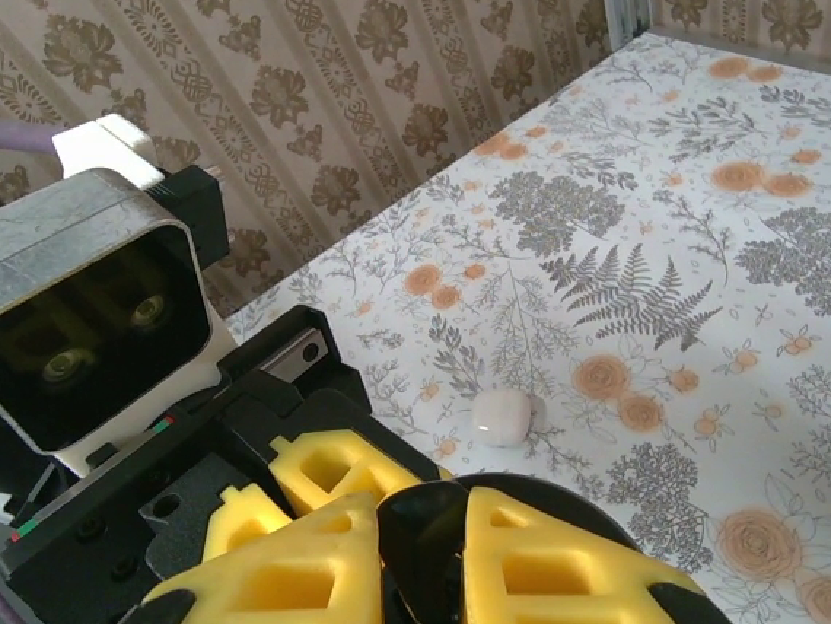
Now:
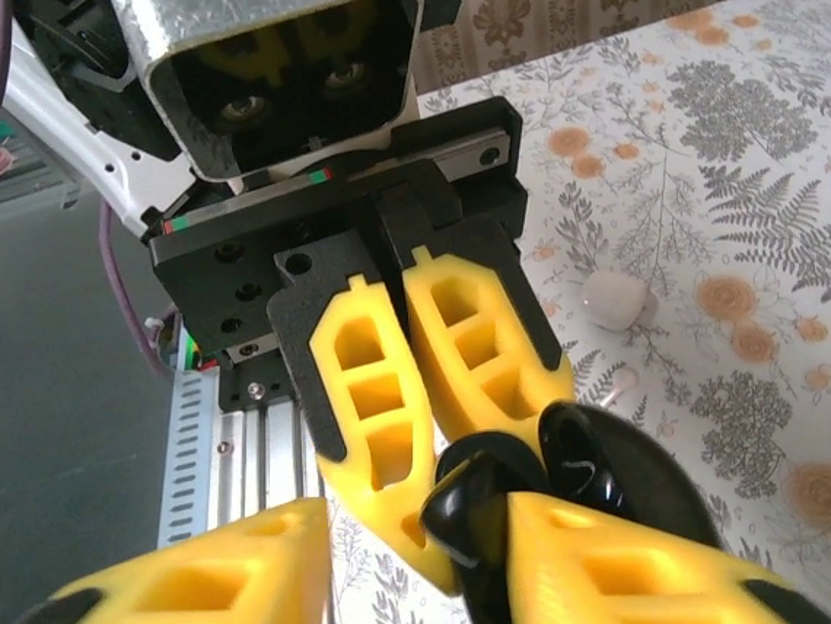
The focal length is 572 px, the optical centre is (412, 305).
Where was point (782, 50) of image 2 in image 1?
[572, 146]
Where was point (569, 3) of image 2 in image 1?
[390, 160]
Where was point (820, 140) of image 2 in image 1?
[628, 210]
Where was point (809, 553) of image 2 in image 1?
[767, 612]
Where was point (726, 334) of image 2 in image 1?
[614, 411]
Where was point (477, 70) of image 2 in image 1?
[332, 239]
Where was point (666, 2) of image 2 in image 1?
[472, 134]
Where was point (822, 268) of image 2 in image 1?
[672, 320]
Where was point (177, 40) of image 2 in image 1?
moved
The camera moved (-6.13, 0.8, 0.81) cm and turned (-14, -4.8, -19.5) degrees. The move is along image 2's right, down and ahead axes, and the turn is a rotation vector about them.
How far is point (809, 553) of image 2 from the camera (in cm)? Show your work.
Same point in image 1: (767, 612)
Lens distortion: small
With the camera's turn undone = (767, 612) rotated by (14, 4.8, 19.5) degrees = (695, 559)
Shift in x = 695 - 809 = -114 px
Pixels from centre = 695 - 412 = 283 px
Depth = (focal length × move right - pixels from centre × move ahead) / shift = (572 × (-6.13) - 283 × 0.81) / (-114) = (-3506.36 - 229.23) / (-114) = -3735.59 / (-114) = 32.8 cm
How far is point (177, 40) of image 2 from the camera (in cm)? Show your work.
Same point in image 1: it moved, so can't triangulate
Depth by eye ≈ 7.3 cm
